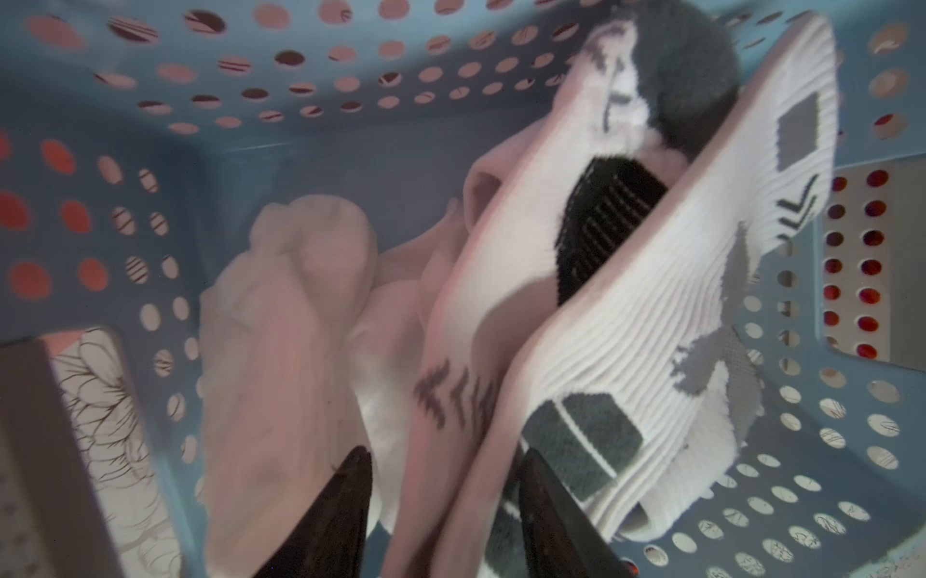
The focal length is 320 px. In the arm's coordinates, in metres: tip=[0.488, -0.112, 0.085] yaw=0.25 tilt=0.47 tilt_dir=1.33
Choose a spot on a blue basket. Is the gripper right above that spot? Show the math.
Blue basket: at (350, 149)
Going straight down, the gripper lands at: (447, 466)
Gap right in the picture ≈ -0.028 m
Gap up in the picture ≈ 0.103 m
Picture right, in the arm's axes = (cos(yaw), sin(yaw)) = (cos(0.25), sin(0.25)) = (0.969, 0.247)
Picture up, in the arm's axes = (-sin(yaw), cos(yaw)) = (-0.247, 0.969)
Move = gap right · picture right + gap up · picture up = -0.028 · (0.969, 0.247) + 0.103 · (-0.247, 0.969) = (-0.053, 0.093) m
Target = tip + move = (0.488, -0.112) + (-0.053, 0.093) = (0.435, -0.019) m
Distance to move = √((-0.053)² + 0.093²) = 0.107 m
Lined up (within 0.02 m)? 0.107 ≥ 0.02, so no
